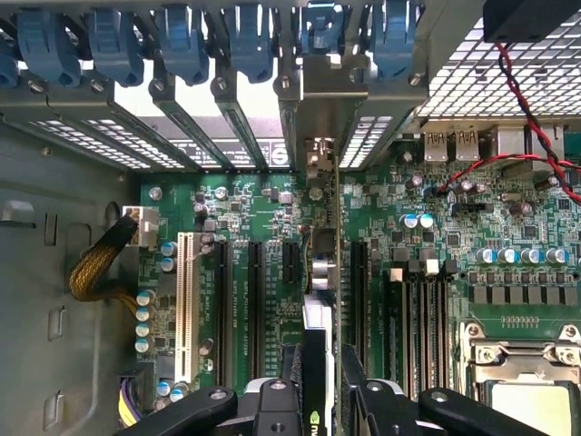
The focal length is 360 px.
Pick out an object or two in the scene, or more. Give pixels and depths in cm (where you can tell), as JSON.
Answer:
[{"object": "CPU socket", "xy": [526, 381], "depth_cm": 20.2}, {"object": "braided yellow cable", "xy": [94, 267]}, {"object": "gpu", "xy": [319, 273]}]

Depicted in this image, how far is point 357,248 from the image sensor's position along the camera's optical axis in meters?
0.214

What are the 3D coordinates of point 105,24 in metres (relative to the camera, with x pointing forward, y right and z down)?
(0.098, -0.051, -0.055)

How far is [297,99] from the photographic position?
0.114 meters

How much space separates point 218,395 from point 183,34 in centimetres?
9.7

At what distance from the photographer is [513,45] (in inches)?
4.65

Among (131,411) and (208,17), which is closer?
(208,17)

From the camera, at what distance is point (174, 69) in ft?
0.344

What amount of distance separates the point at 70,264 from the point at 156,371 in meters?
0.086

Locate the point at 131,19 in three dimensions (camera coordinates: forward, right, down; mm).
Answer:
(100, -45, -58)

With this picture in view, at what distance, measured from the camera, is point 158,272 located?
0.220m

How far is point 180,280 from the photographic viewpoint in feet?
0.687

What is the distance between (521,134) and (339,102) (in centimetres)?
13.2

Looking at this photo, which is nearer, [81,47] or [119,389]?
[81,47]

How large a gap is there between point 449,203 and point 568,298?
86mm

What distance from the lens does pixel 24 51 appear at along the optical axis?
0.102 meters

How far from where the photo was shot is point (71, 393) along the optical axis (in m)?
0.170

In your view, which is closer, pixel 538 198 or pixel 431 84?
pixel 431 84
